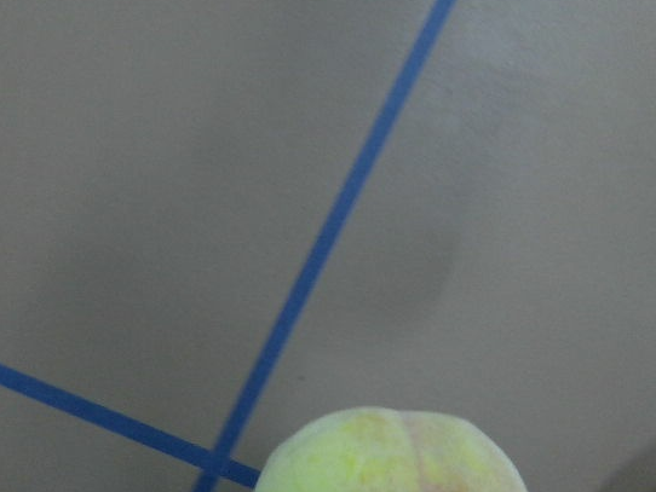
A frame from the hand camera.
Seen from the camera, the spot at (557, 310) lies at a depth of 29.9 cm.
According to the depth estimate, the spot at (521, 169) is 30.1 cm from the camera.
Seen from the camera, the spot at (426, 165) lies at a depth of 30.0 cm.
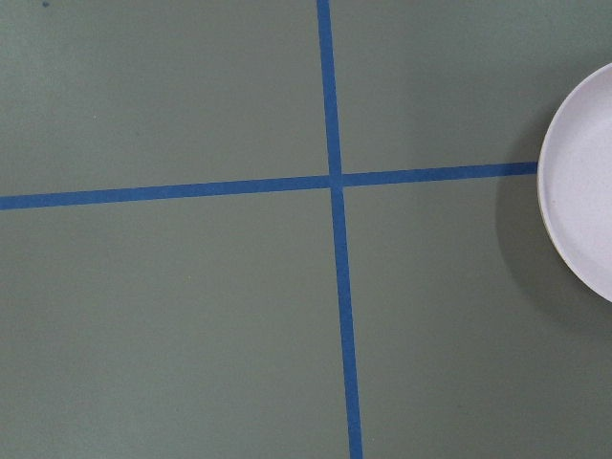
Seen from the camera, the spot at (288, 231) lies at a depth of 34.8 cm.
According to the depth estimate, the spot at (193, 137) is 34.7 cm from the camera.
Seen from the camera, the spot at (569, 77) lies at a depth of 35.7 cm.
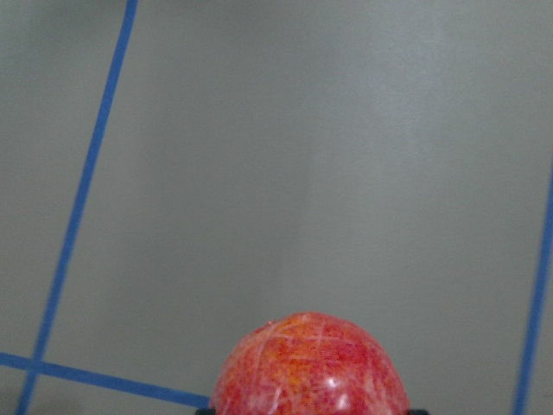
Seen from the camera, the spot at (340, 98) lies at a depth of 35.8 cm.
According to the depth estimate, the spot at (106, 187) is 35.4 cm from the camera.
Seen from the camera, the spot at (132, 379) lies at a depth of 33.1 cm.
